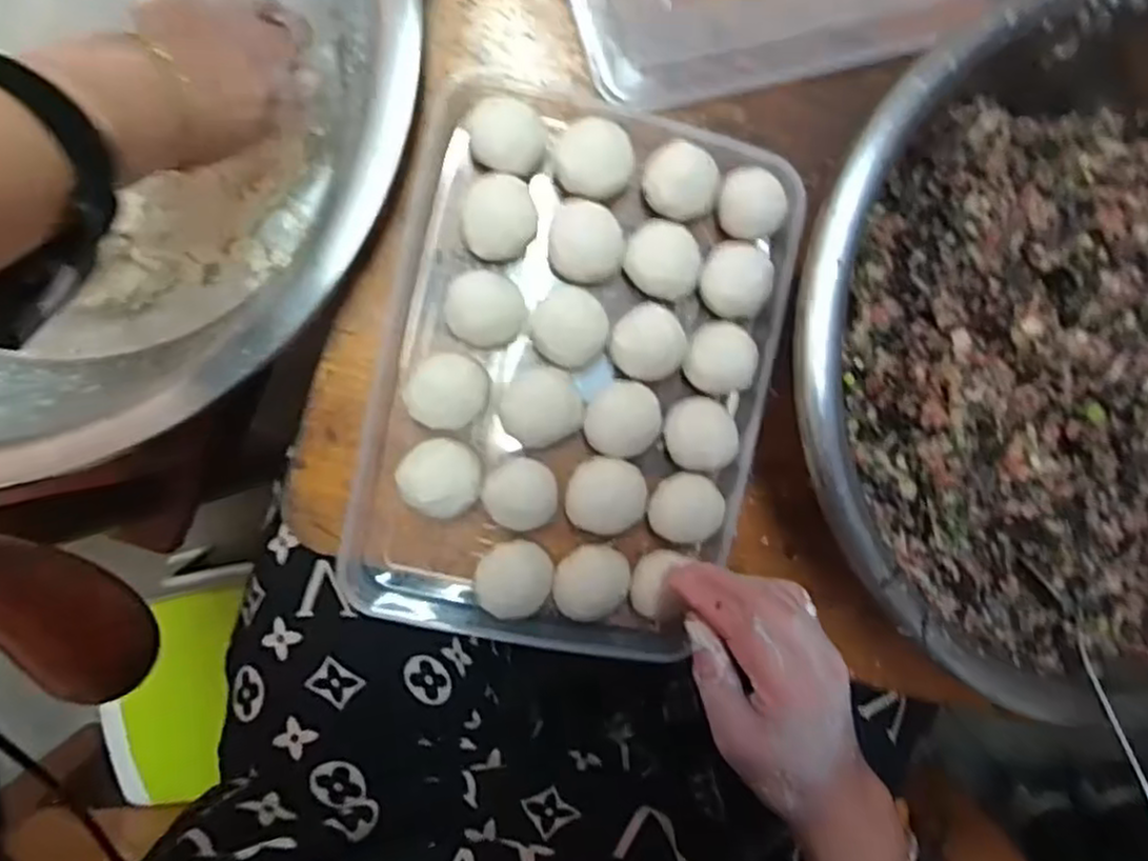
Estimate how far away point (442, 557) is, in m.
0.431
